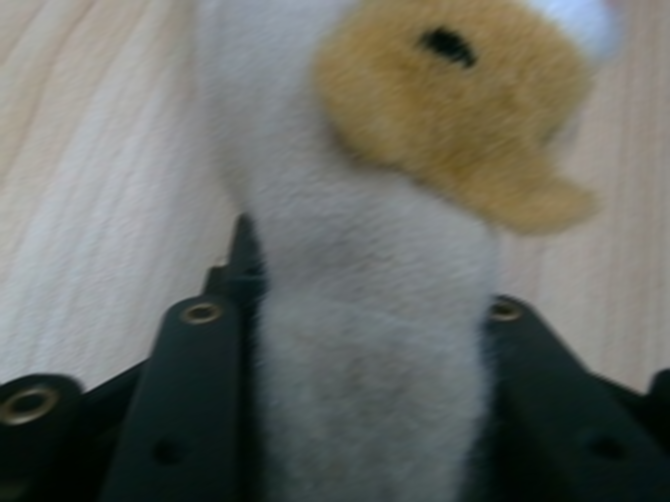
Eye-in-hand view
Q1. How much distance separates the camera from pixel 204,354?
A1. 2.6 inches

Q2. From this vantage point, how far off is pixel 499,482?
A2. 2.6 inches

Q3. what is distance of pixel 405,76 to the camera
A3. 2.5 inches

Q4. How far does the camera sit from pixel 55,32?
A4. 5.1 inches

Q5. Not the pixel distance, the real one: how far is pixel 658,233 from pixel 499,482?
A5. 3.8 inches

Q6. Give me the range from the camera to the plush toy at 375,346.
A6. 2.6 inches

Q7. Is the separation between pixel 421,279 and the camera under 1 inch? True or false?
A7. False

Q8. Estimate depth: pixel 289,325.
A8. 2.7 inches

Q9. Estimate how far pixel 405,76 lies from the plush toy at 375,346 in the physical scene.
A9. 1.5 inches

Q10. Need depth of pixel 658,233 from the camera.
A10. 5.1 inches

